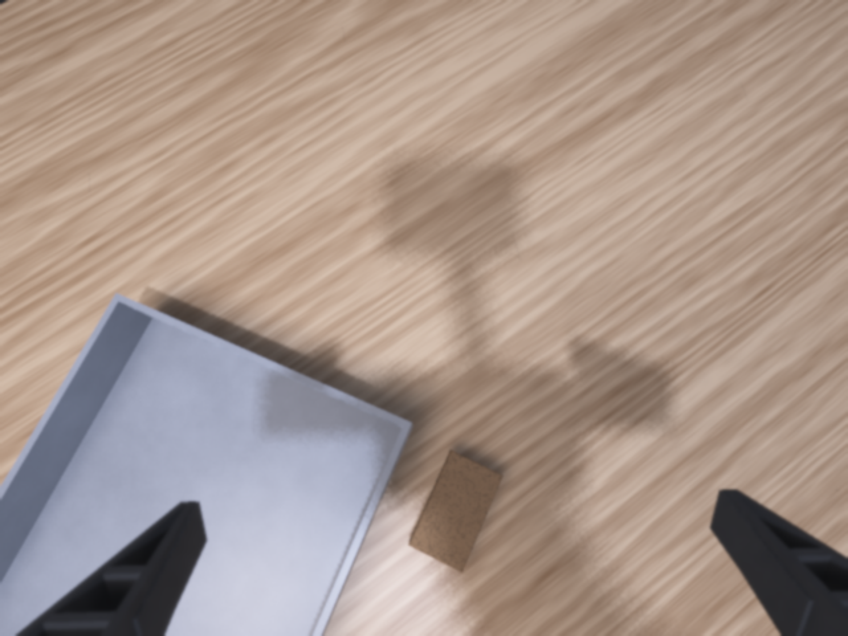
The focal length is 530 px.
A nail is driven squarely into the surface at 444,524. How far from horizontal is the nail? 90°
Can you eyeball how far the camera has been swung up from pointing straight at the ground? 14°
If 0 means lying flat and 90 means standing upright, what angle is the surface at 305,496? 0°
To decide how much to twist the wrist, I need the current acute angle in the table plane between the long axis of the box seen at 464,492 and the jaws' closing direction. 63°
